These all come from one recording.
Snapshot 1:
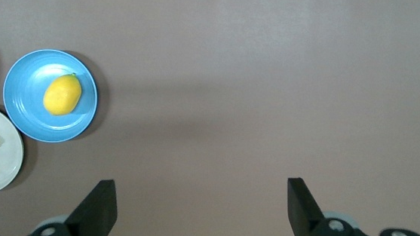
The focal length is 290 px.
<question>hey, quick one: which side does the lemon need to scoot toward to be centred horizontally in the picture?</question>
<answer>Right</answer>
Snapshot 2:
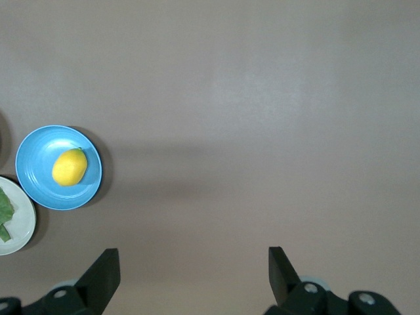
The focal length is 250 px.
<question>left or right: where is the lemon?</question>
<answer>Left</answer>
